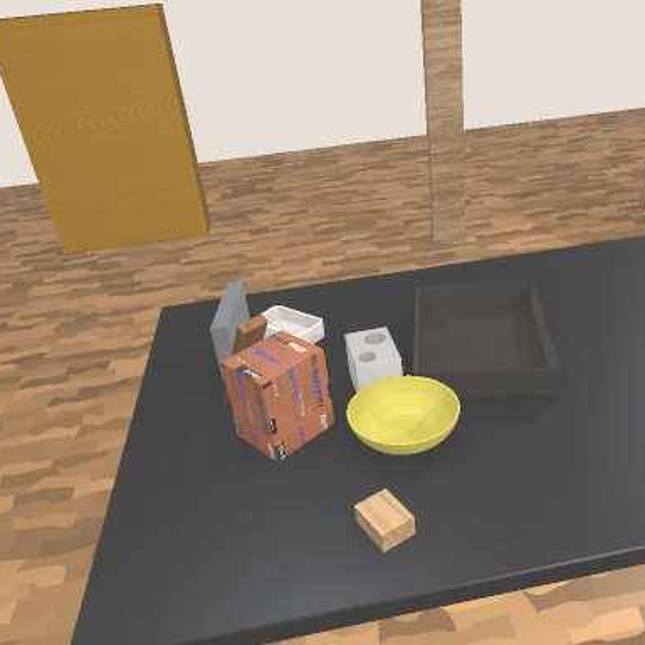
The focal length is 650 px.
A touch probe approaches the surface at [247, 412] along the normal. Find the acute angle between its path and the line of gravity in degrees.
Approx. 90°.
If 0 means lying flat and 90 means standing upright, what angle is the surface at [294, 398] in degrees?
Approx. 90°.
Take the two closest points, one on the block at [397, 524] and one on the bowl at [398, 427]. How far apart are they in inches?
Approx. 2.3 inches.
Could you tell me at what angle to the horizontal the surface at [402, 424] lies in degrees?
Approx. 1°.
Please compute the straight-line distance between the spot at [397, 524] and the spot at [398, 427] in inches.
Approx. 7.9 inches.
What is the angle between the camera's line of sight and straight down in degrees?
Approx. 61°.
